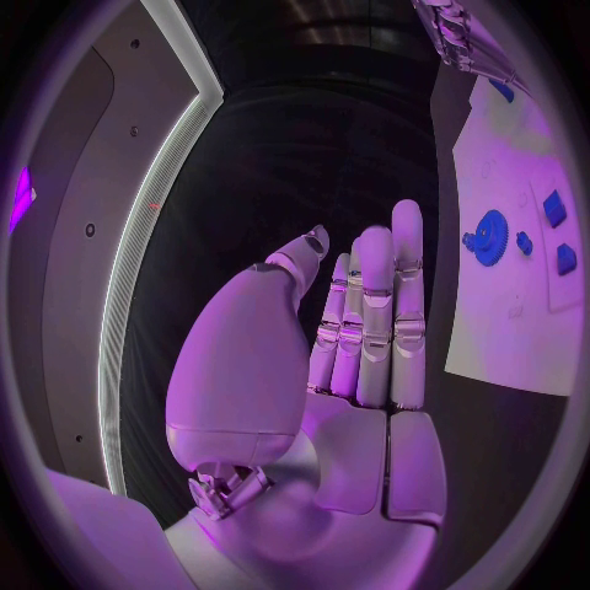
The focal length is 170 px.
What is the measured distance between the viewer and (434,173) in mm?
563

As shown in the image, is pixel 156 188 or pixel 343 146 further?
pixel 156 188

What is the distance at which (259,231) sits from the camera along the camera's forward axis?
0.728 m

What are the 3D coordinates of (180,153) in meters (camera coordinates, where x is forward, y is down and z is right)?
(0.968, -0.931, -0.952)

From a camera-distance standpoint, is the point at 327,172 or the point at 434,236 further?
the point at 327,172

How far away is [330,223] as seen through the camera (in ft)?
2.154

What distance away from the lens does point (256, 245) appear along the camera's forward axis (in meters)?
0.722

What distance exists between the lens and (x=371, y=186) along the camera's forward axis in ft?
2.081

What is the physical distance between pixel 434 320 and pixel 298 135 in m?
0.942

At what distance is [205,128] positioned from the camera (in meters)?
1.030

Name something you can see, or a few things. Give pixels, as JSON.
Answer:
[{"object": "white task board", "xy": [516, 333]}]

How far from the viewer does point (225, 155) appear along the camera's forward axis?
0.884 meters

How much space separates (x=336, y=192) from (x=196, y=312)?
2.652 feet

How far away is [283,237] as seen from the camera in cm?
69.6

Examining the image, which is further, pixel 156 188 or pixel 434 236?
pixel 156 188

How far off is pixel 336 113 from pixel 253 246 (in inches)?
31.11

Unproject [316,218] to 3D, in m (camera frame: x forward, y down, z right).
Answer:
(0.674, -0.263, 0.080)

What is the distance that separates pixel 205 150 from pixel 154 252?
2.323 feet
